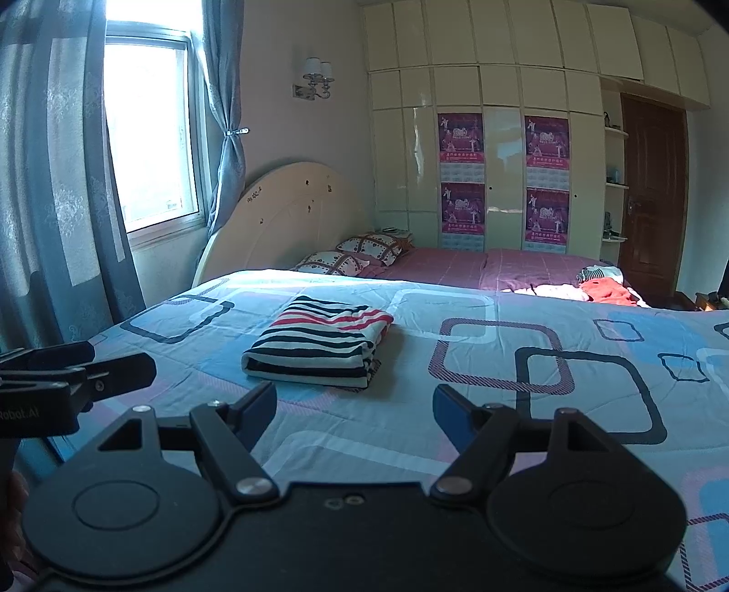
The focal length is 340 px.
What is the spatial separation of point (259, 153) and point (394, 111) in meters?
1.606

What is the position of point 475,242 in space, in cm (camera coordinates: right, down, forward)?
(105.6, -59.9, 284.6)

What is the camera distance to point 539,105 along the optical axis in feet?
7.061

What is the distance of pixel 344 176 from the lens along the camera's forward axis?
2.492 meters

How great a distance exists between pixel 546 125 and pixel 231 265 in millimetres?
2643

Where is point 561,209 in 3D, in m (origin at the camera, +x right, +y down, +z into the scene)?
(1.763, -0.865, 2.451)

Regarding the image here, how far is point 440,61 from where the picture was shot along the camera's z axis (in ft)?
7.581

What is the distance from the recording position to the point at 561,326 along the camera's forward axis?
0.656 metres

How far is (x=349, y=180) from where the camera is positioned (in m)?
2.551

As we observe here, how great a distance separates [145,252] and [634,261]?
13.366 ft

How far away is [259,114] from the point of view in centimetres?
161.2

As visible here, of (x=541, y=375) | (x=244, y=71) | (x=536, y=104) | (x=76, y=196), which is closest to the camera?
(x=541, y=375)

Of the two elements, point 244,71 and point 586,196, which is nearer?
point 244,71

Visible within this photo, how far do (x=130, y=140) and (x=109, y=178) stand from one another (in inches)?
11.50

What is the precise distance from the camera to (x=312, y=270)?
5.449 feet

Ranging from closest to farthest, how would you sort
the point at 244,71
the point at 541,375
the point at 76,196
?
the point at 541,375 → the point at 76,196 → the point at 244,71

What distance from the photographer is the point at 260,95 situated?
1581mm

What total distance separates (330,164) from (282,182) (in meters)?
0.663

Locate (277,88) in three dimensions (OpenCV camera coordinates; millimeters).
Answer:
(-472, -1327, 1682)

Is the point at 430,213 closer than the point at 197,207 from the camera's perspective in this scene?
No

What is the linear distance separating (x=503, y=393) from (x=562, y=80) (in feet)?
9.650

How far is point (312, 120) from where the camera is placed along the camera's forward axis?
204.0 cm

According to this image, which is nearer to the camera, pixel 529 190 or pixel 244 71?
pixel 244 71
